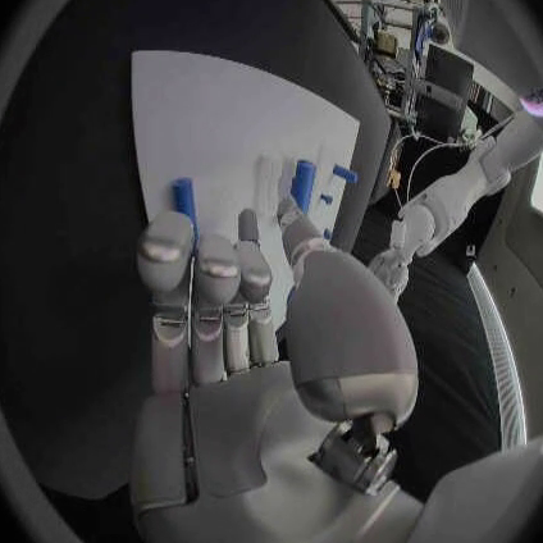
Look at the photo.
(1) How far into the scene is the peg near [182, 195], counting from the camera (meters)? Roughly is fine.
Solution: 0.11 meters
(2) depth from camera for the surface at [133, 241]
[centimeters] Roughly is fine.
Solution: 11 centimeters
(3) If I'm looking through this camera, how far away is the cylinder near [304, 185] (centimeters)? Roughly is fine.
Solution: 18 centimeters
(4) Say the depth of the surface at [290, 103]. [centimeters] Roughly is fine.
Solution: 15 centimeters
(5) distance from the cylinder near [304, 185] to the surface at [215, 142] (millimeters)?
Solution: 105 millimeters
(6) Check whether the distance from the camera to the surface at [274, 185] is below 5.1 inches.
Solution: no
